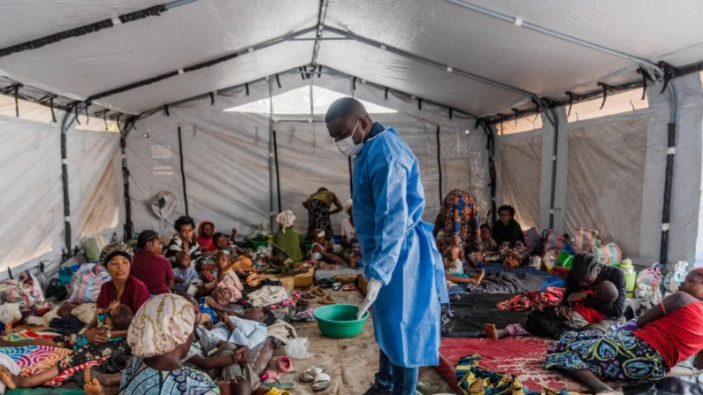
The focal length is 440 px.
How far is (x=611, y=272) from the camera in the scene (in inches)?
126

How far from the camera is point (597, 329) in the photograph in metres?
3.12

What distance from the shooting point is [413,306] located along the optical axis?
2205 millimetres

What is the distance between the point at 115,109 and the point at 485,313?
17.6ft

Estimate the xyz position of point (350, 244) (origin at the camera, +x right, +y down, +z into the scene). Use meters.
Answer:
(-0.01, 0.67, 6.35)

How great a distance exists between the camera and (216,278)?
448 centimetres

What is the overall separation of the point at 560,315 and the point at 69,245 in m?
5.37

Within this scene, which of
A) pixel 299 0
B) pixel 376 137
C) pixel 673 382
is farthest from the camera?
pixel 299 0

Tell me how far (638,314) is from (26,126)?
6.11 m

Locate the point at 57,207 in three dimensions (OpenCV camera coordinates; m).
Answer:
(-3.43, 0.11, 5.20)

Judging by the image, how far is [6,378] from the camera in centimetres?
257

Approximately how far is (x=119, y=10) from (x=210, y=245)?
370cm

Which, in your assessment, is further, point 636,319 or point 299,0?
point 299,0

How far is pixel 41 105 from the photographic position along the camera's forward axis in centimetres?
482

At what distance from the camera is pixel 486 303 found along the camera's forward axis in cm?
439

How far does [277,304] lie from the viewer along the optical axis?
14.4 ft

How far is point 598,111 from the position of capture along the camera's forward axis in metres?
5.18

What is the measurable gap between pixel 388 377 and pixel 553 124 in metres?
4.64

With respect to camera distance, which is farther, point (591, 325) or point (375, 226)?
point (591, 325)

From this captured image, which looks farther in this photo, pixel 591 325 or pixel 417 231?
pixel 591 325

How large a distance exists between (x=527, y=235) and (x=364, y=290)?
9.26 ft

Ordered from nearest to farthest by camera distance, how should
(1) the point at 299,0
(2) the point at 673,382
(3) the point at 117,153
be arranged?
(2) the point at 673,382
(1) the point at 299,0
(3) the point at 117,153

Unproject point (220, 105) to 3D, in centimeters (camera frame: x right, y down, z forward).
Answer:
(-216, -152, 734)
